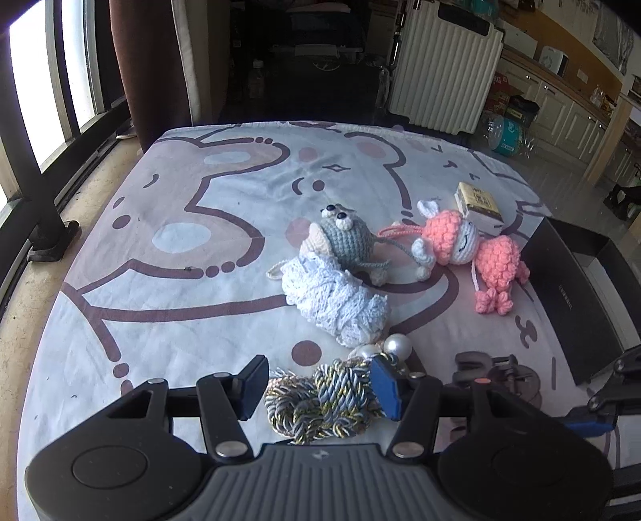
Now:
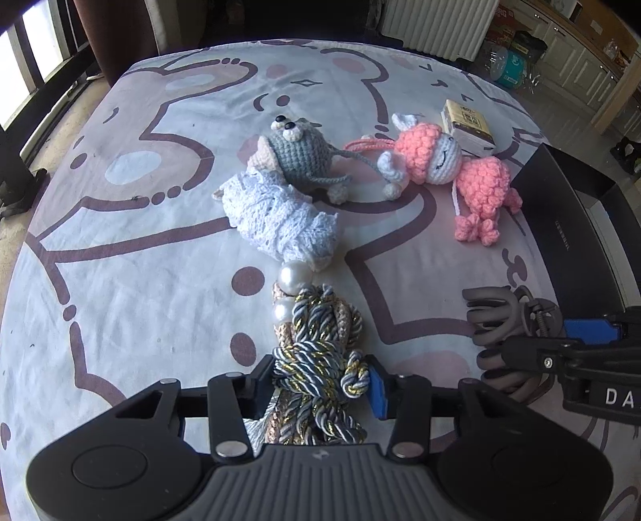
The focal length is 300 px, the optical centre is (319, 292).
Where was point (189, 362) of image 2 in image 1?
[254, 425]
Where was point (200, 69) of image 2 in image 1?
[235, 145]
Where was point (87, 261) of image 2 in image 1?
[140, 323]
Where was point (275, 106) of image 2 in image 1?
[312, 190]
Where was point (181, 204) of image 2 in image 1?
[236, 279]
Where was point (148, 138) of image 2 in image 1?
[193, 210]
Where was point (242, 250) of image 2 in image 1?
[299, 325]
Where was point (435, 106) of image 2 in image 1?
[449, 189]
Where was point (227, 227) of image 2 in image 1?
[284, 304]
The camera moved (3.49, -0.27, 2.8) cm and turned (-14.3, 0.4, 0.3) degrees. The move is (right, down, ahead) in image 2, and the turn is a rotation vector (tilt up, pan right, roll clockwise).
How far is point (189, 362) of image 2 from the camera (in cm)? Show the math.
Match in image 1: (254, 425)
Lens distortion: too large to triangulate
Depth by eye ≈ 16.2 cm
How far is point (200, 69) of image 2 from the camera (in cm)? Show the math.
Match in image 1: (235, 145)
Lens distortion: too large to triangulate
Depth by eye ≈ 29.8 cm
